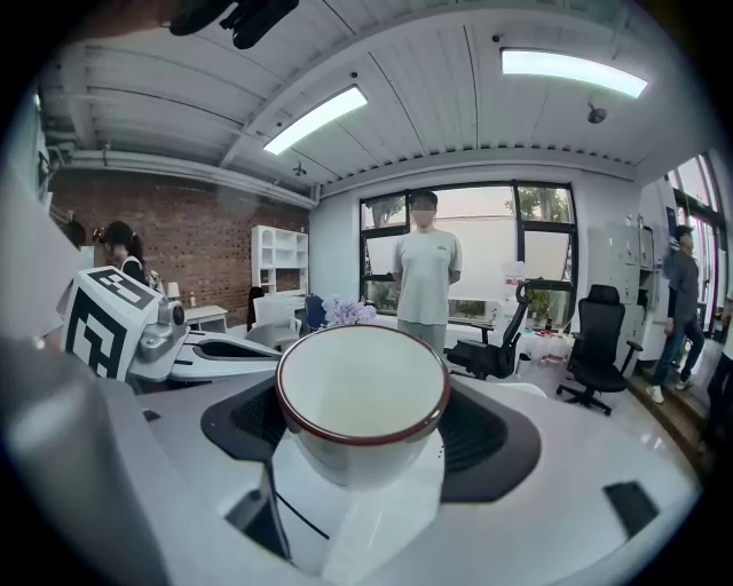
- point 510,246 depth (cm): 200
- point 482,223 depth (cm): 217
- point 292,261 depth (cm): 296
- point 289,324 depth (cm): 243
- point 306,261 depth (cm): 318
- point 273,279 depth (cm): 264
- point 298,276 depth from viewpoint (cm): 327
